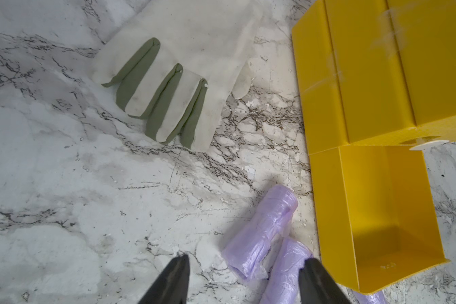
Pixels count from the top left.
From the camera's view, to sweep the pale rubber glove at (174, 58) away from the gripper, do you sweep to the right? no
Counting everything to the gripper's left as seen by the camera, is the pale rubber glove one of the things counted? yes
